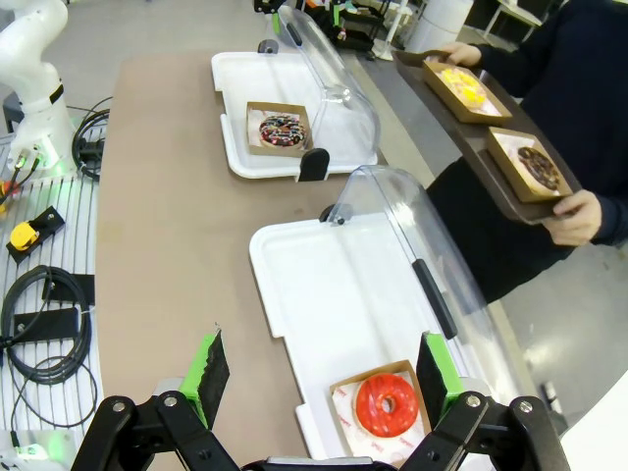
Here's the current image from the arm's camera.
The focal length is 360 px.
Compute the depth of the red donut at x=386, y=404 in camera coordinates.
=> 0.452 m
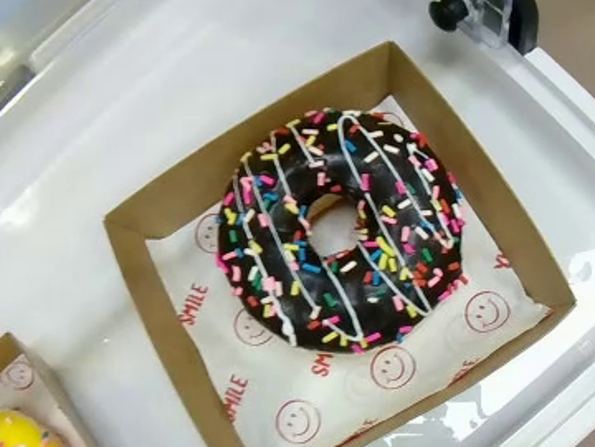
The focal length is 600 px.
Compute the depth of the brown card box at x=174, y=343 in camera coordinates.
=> 0.233 m
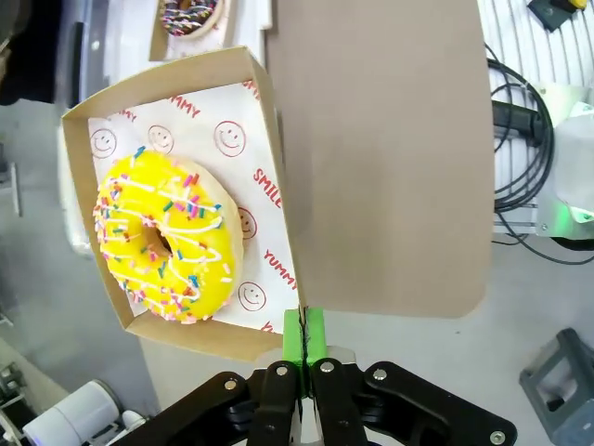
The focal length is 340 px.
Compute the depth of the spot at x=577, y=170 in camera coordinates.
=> 0.321 m
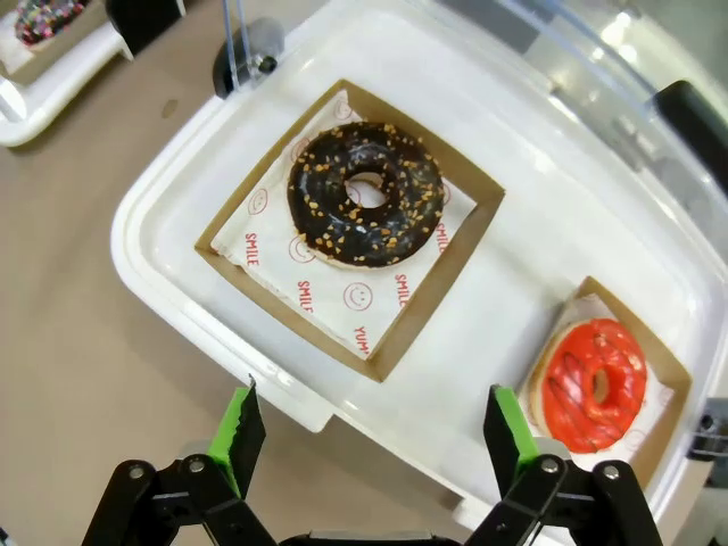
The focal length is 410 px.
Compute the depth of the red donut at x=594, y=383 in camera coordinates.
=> 0.238 m
